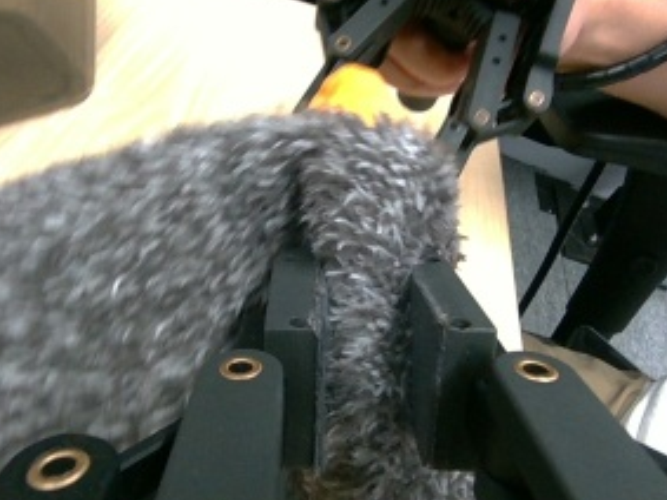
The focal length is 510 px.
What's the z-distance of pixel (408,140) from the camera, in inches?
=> Maybe 4.2 in.
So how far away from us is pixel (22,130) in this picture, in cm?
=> Around 28.4 cm.
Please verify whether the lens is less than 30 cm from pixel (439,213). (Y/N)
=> Y
